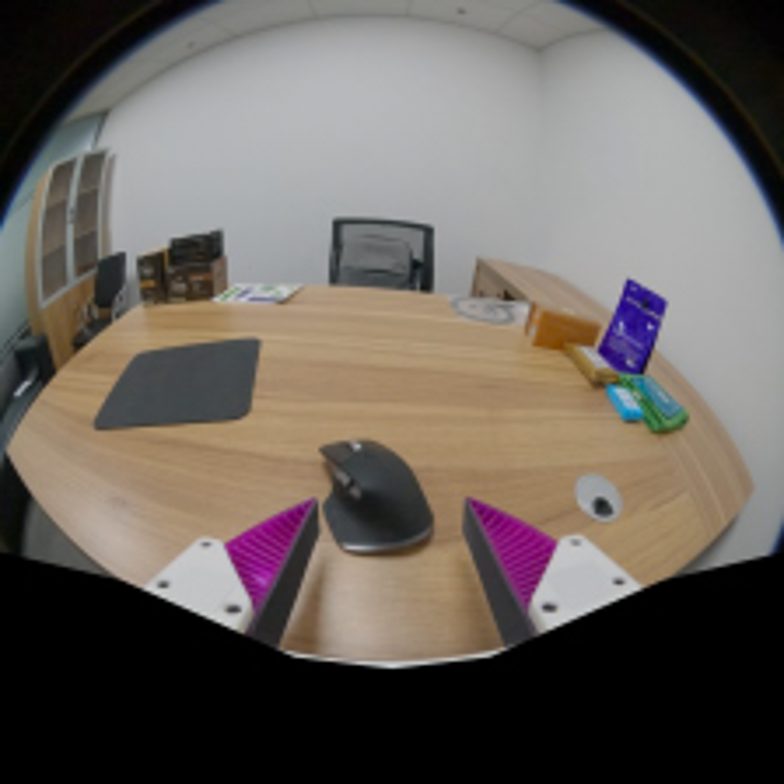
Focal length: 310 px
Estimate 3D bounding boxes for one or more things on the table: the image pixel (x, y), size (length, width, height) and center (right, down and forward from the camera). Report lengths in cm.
black computer mouse: [376, 505], [10.8, 7.3, 4.3], [-2.0, 8.0, 23.7] cm

